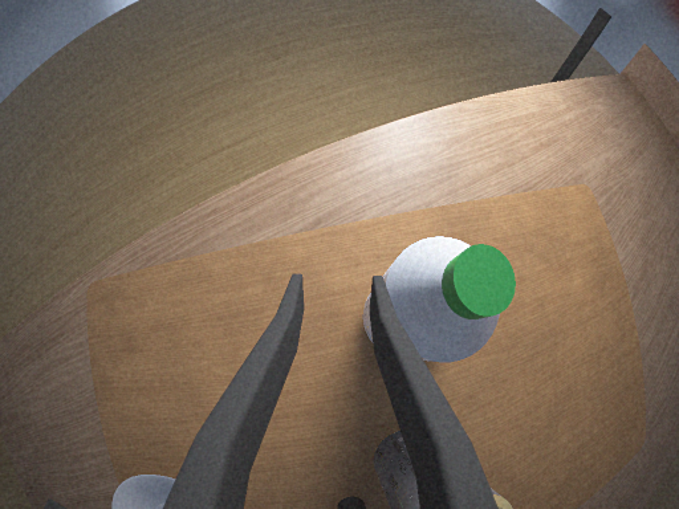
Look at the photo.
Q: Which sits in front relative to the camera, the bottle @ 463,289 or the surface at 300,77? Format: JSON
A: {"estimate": "bottle @ 463,289"}
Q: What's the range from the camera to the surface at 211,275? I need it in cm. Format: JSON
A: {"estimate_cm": 24.5}
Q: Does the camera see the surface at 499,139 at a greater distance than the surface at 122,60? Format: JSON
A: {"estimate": false}
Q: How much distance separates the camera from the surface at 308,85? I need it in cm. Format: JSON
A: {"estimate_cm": 136.4}
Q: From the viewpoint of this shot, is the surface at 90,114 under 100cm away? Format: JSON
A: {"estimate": false}
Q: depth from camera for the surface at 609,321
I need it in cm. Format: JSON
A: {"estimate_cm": 24.1}
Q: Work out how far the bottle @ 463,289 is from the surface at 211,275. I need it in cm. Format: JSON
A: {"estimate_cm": 21.5}
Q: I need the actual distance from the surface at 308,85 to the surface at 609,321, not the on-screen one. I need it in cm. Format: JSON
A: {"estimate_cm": 156.9}
